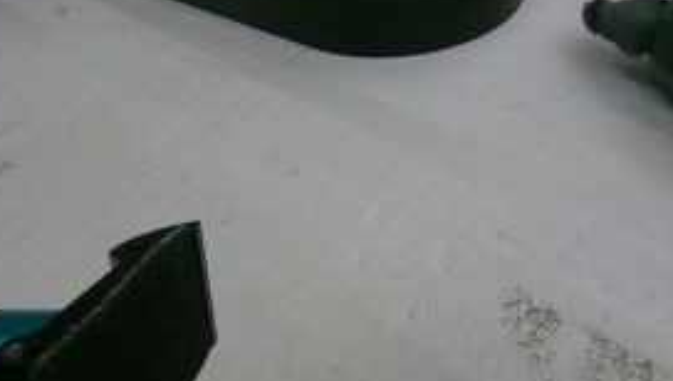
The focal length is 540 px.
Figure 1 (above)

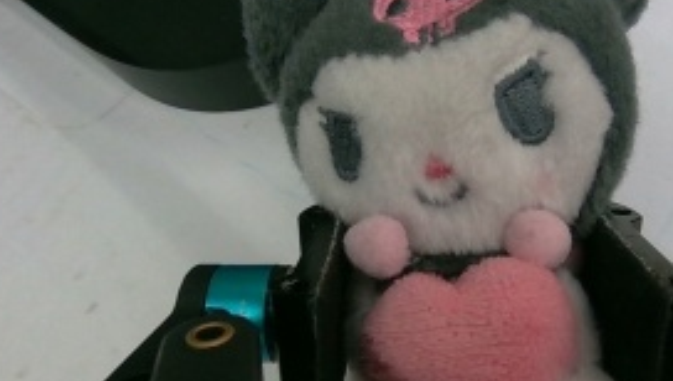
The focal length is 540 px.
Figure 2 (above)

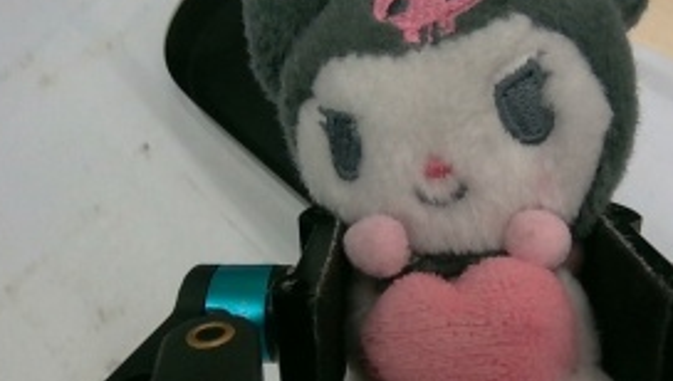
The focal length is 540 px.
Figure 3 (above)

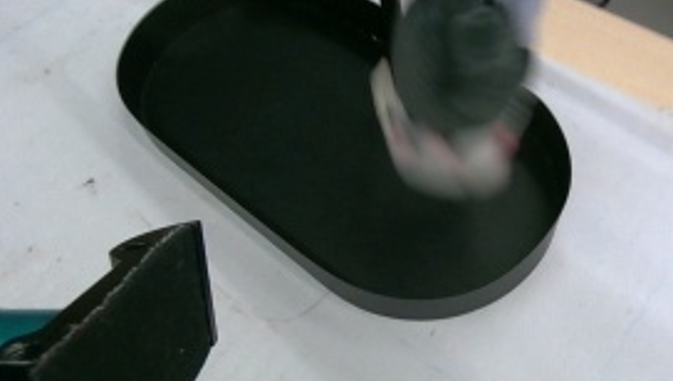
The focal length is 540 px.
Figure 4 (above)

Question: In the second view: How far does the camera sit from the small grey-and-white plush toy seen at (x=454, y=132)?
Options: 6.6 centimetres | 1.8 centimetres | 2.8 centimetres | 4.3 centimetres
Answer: 6.6 centimetres

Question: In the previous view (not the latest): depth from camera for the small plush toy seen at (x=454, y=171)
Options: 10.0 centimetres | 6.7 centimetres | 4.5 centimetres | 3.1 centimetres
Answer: 6.7 centimetres

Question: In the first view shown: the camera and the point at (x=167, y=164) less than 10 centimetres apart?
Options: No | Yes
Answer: No

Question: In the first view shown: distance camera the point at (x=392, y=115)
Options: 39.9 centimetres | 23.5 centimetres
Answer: 23.5 centimetres

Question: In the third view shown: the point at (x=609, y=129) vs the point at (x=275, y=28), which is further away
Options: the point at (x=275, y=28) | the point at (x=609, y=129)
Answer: the point at (x=275, y=28)

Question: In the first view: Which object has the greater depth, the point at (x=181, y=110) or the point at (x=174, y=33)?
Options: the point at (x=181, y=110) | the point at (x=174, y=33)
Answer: the point at (x=174, y=33)

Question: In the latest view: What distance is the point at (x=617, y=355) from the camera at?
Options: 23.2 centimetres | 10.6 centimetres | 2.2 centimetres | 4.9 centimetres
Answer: 23.2 centimetres

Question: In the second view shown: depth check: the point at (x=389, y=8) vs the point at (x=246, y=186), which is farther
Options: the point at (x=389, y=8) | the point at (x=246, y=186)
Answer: the point at (x=246, y=186)

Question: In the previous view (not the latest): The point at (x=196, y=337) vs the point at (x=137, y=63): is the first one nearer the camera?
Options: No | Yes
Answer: Yes

